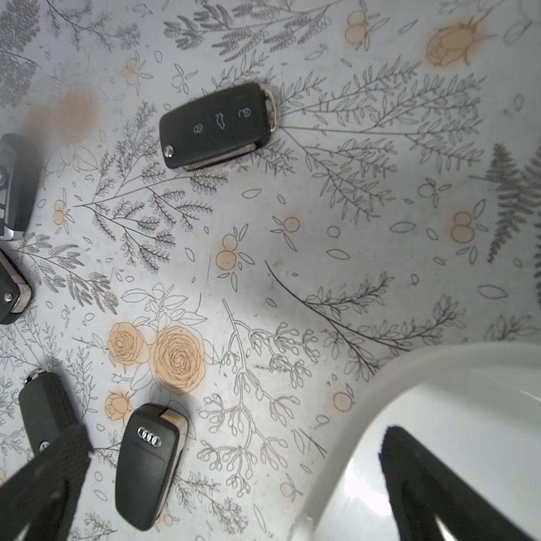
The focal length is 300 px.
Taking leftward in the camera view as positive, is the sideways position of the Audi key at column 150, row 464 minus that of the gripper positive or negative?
Positive

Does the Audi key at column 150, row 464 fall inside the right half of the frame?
No

